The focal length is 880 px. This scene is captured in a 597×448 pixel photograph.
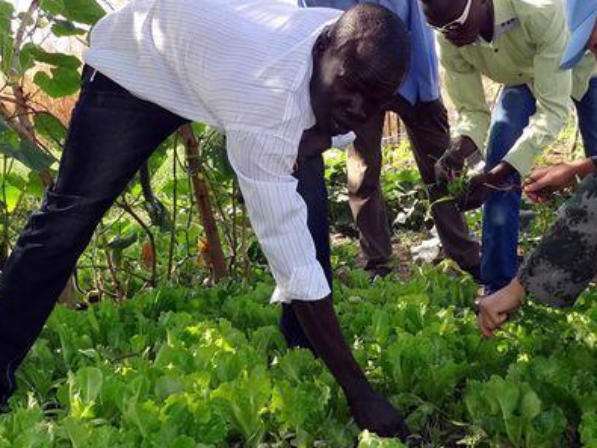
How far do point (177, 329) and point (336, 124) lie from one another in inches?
55.8

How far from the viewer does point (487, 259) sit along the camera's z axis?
164 inches

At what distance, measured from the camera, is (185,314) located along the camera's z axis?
11.8 feet

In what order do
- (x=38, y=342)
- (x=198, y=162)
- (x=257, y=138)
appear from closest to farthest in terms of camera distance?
(x=257, y=138) → (x=38, y=342) → (x=198, y=162)

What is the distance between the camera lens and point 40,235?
113 inches

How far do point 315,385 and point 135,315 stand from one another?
138 cm

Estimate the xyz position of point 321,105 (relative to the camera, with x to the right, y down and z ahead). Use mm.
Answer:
(59, -309, 2275)

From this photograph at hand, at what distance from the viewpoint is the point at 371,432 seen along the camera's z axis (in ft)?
7.99

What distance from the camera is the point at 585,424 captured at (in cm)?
228

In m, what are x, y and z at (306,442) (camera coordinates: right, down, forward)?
(0.02, 0.64, 2.58)

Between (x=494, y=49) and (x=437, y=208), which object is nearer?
(x=494, y=49)

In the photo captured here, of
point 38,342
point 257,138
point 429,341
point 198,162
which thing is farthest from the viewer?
point 198,162

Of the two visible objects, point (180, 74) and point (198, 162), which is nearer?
point (180, 74)

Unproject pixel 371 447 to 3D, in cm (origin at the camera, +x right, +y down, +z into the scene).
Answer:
(18, 55, 216)

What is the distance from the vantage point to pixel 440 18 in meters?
3.73

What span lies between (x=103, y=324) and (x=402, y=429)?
5.47 feet

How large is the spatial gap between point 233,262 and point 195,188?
19.1 inches

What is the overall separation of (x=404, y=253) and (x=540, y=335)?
112 inches

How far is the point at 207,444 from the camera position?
2.50 metres

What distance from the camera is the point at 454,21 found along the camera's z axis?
147 inches

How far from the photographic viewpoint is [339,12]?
266 cm

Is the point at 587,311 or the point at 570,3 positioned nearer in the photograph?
the point at 570,3

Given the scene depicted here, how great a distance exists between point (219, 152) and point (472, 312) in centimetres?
140
